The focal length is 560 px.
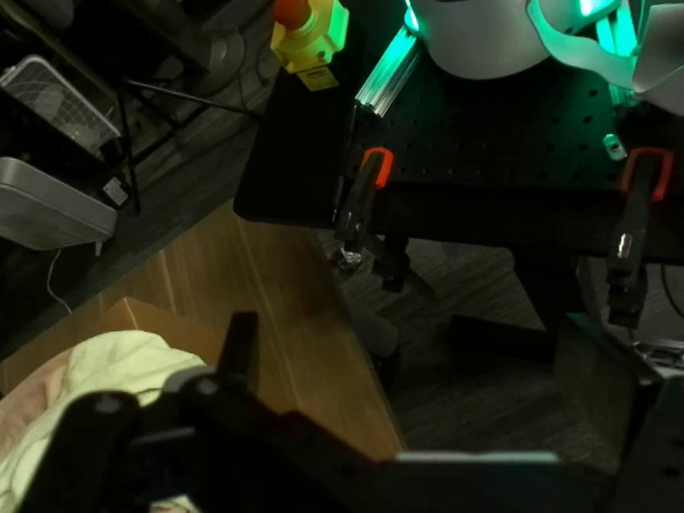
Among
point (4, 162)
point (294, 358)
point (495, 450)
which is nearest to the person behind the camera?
point (294, 358)

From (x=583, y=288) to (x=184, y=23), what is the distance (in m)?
2.00

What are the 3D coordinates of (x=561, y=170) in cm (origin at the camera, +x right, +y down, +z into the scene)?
(17.9, -7.0, 46.8)

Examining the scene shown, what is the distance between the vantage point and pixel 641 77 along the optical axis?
0.35 metres

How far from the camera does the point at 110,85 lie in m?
2.23

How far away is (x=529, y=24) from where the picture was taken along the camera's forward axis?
469 mm

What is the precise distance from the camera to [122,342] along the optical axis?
22.82 inches

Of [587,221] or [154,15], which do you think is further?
[154,15]

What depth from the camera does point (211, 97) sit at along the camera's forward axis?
7.719 feet

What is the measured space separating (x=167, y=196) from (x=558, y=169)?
79.50 inches

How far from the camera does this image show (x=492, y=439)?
1366 mm

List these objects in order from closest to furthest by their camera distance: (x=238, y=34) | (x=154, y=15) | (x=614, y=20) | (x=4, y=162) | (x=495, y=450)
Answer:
(x=614, y=20) → (x=495, y=450) → (x=4, y=162) → (x=154, y=15) → (x=238, y=34)

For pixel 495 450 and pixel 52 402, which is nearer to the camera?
pixel 52 402

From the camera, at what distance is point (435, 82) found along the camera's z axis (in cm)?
55.5

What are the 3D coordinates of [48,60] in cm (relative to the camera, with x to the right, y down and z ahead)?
(-144.3, -96.4, 263.5)

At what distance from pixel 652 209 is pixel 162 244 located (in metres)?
1.99

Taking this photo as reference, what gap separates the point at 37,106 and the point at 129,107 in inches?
16.77

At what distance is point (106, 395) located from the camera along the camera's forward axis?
0.10 meters

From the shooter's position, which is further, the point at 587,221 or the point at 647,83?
the point at 587,221

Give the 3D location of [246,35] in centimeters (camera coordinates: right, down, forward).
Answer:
(-41.6, -95.6, 238.2)

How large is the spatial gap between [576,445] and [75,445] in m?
1.38

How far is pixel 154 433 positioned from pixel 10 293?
2915 mm

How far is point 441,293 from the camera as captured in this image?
1.55 metres
